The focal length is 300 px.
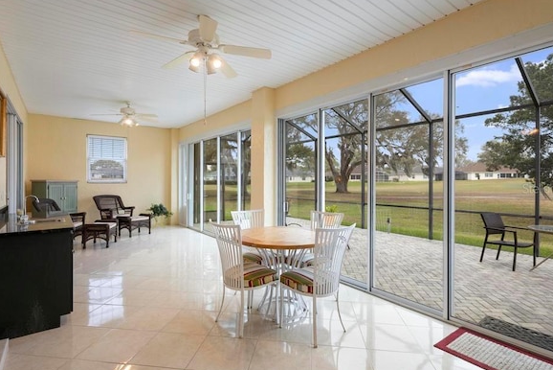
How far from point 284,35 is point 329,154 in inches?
68.6

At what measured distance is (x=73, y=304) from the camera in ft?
10.1

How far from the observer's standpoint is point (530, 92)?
271cm

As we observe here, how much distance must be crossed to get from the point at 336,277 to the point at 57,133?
7.73 metres

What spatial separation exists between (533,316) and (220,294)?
3084 mm

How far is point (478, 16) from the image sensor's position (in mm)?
2652

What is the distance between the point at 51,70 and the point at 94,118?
12.0ft

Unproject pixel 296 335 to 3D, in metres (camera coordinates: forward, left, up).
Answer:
(2.65, -0.17, -1.32)

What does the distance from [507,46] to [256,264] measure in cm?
291

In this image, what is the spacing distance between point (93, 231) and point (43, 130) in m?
3.18

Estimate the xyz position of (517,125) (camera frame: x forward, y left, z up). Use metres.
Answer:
(2.83, -2.21, 0.55)

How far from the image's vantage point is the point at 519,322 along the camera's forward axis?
2.71 m

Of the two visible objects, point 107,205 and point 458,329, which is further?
point 107,205

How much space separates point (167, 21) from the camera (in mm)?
2930

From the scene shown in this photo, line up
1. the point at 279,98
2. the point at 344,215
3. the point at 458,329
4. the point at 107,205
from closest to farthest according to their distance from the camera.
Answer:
the point at 458,329 < the point at 344,215 < the point at 279,98 < the point at 107,205

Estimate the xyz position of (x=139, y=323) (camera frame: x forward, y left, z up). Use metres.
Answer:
(2.84, 1.30, -1.31)

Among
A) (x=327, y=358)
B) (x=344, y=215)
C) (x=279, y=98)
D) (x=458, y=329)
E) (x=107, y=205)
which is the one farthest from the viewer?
(x=107, y=205)

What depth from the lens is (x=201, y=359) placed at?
226 cm

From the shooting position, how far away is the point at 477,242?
10.2ft

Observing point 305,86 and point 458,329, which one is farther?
point 305,86

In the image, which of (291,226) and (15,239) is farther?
(291,226)

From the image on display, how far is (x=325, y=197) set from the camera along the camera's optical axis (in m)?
4.44

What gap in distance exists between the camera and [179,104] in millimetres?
6169
